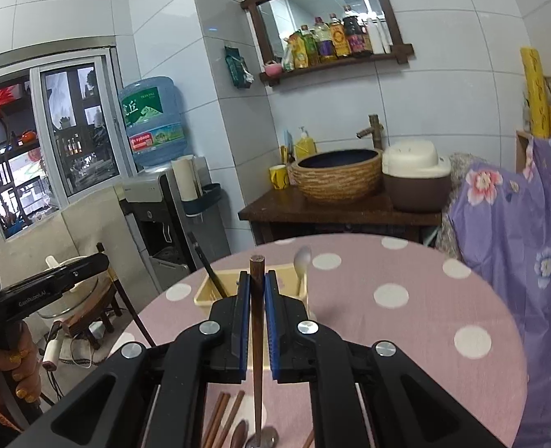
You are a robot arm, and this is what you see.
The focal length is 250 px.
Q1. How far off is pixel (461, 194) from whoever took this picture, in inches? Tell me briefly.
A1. Pixel (461, 194) lies at roughly 25.2 in from the camera.

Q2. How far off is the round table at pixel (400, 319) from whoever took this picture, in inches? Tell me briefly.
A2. The round table at pixel (400, 319) lies at roughly 15.0 in from the camera.

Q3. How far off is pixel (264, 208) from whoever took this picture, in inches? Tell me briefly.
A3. Pixel (264, 208) lies at roughly 41.2 in from the camera.

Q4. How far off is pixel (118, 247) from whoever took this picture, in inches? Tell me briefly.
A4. Pixel (118, 247) lies at roughly 41.6 in from the camera.

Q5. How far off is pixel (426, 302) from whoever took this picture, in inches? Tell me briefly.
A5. Pixel (426, 302) lies at roughly 15.6 in from the camera.

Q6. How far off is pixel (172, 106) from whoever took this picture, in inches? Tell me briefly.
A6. Pixel (172, 106) lies at roughly 37.0 in from the camera.

